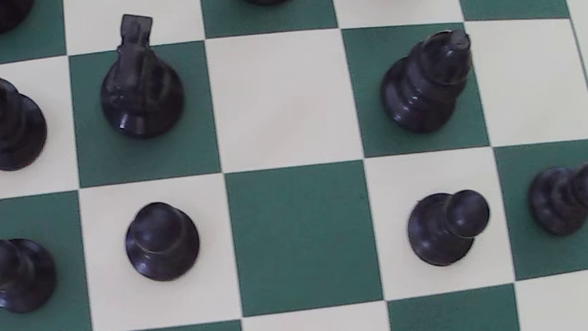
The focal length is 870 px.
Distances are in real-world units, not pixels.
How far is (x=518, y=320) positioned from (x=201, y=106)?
0.103 metres

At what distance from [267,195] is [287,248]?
1.5 cm

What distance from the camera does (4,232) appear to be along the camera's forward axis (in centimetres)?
21.2

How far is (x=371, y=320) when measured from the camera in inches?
8.50

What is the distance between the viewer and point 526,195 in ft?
0.750

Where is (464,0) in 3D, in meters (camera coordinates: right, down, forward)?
(0.051, -0.048, 0.240)

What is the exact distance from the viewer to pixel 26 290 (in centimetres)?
20.0

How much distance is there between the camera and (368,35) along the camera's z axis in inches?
9.24

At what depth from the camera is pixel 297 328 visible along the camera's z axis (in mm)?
213

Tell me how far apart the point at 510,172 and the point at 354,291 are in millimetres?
56

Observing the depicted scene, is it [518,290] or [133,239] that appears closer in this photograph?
[133,239]

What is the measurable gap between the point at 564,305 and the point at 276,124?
0.307ft

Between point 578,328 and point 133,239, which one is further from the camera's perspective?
point 578,328

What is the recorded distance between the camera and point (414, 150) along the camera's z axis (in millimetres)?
228

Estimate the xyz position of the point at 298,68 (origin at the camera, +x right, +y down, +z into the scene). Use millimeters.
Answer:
(2, -26, 230)

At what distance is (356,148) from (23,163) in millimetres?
87

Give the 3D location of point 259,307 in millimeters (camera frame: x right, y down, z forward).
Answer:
(-8, 36, 214)

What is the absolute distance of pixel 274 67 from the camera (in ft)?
0.752

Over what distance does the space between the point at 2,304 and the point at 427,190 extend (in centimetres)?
11.3

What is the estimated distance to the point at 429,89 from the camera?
0.678ft
